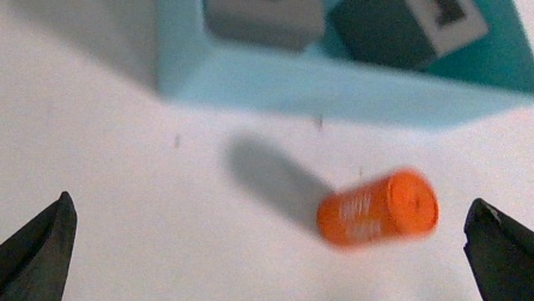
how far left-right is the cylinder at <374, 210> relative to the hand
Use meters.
right: 0.097
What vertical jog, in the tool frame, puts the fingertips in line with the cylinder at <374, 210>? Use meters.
down: 0.154
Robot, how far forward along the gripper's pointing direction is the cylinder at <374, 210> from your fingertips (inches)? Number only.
6.5
